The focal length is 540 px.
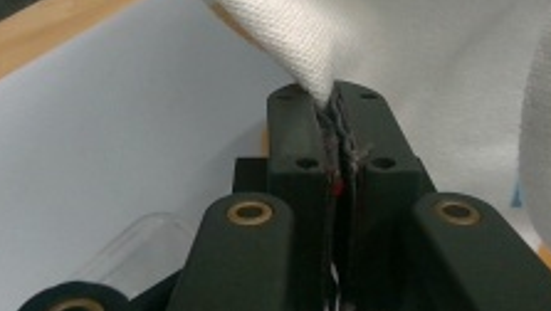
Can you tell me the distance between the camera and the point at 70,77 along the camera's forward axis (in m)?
0.35

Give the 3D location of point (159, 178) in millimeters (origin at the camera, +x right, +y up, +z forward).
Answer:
(-65, -13, 303)

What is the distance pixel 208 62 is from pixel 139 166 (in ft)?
0.31

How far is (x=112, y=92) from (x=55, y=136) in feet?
0.15

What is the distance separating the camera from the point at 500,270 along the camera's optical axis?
0.06 metres

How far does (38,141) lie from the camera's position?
12.37 inches

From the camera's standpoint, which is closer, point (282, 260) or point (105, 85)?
point (282, 260)

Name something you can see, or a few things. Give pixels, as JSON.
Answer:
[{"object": "white fabric", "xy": [312, 43]}]

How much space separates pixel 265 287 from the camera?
0.202ft

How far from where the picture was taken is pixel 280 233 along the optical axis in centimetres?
7.1

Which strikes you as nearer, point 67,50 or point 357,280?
point 357,280

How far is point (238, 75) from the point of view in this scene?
0.36m

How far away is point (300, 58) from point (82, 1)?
1.222ft

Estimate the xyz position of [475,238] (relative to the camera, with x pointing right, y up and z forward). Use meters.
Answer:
(0.026, -0.011, 0.070)

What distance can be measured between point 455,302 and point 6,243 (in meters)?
0.27

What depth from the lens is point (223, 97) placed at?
343mm

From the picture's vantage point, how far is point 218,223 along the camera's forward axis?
0.07 m

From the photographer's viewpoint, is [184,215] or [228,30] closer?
[184,215]
